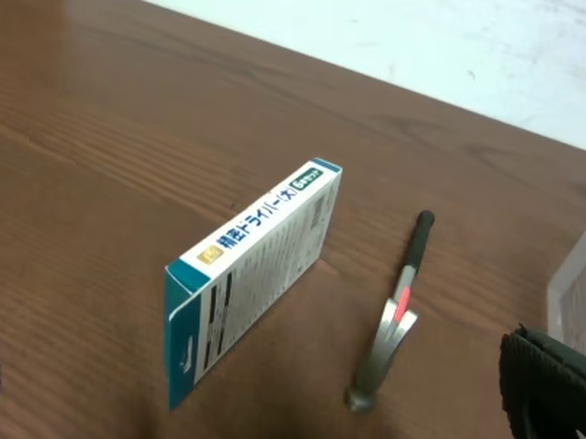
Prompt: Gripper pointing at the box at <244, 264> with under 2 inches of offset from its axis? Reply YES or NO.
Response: NO.

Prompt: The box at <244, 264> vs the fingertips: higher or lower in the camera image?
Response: Higher.

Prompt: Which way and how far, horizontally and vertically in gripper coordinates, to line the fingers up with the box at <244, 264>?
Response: Left 1.0 centimeters, then down 6.2 centimeters.

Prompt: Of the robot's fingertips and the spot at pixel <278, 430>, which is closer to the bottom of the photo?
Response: The spot at pixel <278, 430>.

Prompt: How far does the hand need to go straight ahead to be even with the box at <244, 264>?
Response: 11.9 centimeters.

